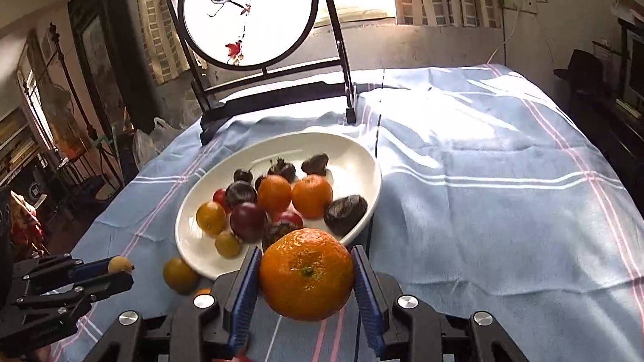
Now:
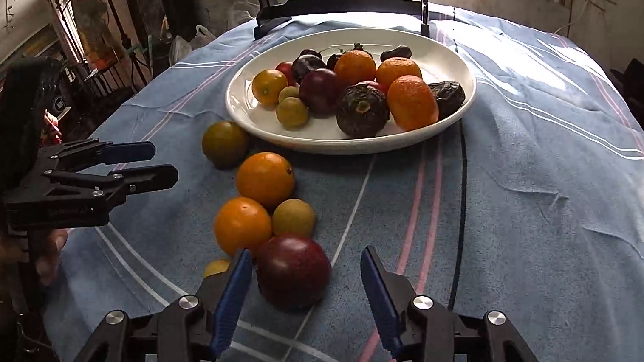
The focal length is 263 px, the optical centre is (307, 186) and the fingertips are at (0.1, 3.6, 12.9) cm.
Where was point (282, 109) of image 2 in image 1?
[219, 243]
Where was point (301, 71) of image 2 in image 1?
[232, 200]
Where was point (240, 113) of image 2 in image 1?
[187, 250]
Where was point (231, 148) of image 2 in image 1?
[184, 282]
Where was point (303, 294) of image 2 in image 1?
out of view
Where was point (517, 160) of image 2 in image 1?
[421, 251]
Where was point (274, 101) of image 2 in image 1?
[215, 231]
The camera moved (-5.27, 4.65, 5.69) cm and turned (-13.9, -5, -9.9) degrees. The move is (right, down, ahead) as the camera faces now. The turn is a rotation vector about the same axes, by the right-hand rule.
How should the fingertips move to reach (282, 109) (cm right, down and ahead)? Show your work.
Same point in image 1: (219, 243)
Lens distortion: too large to triangulate
Depth ≈ 21.9 cm
Right of the camera ≈ -2.2 cm
Down from the camera ≈ -6.6 cm
From the fingertips = (right, down, depth) - fingertips = (-2.2, -6.6, 21.9) - (0.1, 3.6, 12.9) = (-2.3, -10.2, 9.0) cm
Between the fingers? no
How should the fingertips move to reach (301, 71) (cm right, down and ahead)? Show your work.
Same point in image 1: (232, 200)
Lens distortion: too large to triangulate
Depth ≈ 24.8 cm
Right of the camera ≈ -0.6 cm
Down from the camera ≈ -11.7 cm
From the fingertips = (right, down, depth) - fingertips = (-0.6, -11.7, 24.8) - (0.1, 3.6, 12.9) = (-0.7, -15.3, 11.9) cm
Between the fingers? no
